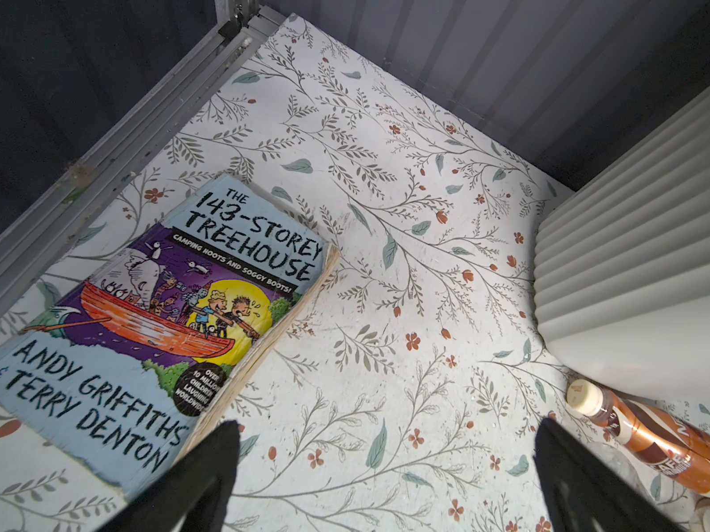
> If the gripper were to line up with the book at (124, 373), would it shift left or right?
I'm going with left.
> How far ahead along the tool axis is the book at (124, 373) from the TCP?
8.2cm more.
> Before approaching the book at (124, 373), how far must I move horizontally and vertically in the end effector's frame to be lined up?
It's 16.5cm to the left and 5.5cm down.
